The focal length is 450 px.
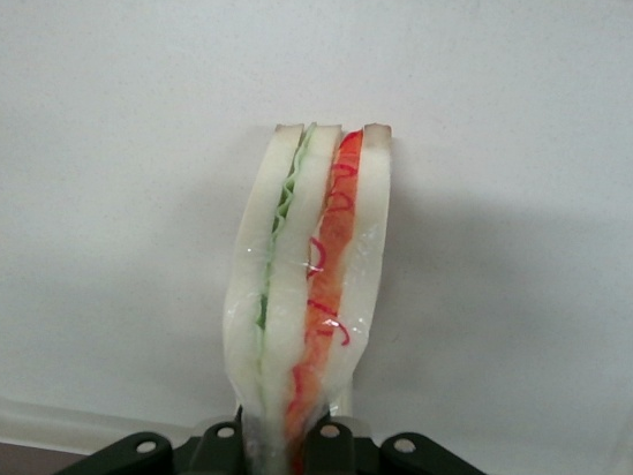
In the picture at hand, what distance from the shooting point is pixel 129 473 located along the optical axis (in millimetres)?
99

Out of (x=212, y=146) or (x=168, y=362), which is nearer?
(x=212, y=146)

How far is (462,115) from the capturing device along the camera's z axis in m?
0.192

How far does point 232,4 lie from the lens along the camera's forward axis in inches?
7.30

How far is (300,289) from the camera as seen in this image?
13.3 cm

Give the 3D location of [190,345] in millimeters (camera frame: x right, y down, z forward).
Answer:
(-65, 56, 229)

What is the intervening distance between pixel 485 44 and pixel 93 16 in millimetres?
162

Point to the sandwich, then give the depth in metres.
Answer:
(310, 271), 0.136 metres

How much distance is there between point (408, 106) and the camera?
0.192 meters

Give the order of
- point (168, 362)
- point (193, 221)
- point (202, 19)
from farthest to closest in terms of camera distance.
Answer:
1. point (168, 362)
2. point (193, 221)
3. point (202, 19)

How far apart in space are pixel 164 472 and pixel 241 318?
4.3cm

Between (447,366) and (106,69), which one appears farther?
(447,366)

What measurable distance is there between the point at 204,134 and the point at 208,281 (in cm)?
7.0

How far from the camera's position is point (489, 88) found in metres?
0.189

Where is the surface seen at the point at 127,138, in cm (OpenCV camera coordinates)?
(-8.4, -4.4, 20.2)

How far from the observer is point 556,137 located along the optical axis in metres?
0.192

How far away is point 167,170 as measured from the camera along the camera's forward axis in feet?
0.673

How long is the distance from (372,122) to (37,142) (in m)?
0.151
